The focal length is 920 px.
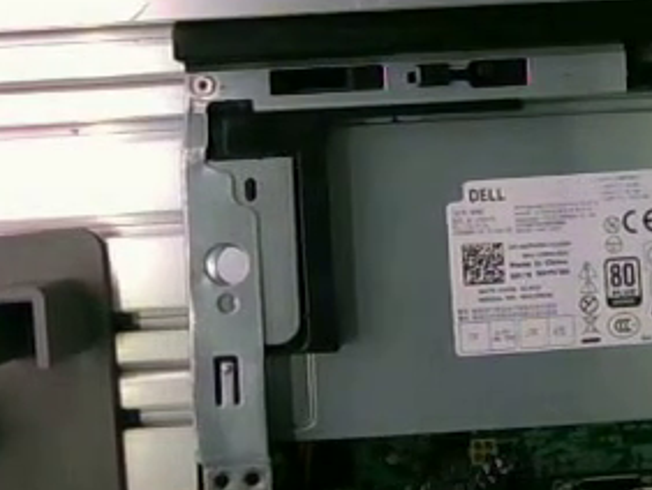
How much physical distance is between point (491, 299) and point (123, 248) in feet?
0.68

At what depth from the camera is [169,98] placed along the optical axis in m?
0.38

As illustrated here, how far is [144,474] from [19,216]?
0.12 metres

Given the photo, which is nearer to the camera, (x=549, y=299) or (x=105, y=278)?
(x=549, y=299)

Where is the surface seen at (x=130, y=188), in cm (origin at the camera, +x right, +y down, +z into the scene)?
(-8.0, -2.4, 38.7)

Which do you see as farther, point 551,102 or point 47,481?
point 47,481

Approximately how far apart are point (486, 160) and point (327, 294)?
5.0 cm

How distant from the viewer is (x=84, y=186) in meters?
0.39

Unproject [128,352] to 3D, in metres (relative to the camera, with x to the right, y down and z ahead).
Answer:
(-0.081, 0.043, 0.391)

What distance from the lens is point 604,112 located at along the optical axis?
0.22 meters

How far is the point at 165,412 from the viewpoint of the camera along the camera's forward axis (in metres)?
0.39

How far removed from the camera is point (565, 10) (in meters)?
0.21

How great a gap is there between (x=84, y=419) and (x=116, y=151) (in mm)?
110

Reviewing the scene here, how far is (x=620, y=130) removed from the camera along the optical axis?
0.711 ft

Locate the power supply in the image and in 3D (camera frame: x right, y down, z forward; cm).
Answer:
[574,290], at (6.1, 1.1, 22.1)

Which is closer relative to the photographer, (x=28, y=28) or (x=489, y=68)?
(x=489, y=68)

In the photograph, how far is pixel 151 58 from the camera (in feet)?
1.26

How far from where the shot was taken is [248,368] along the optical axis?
214 millimetres
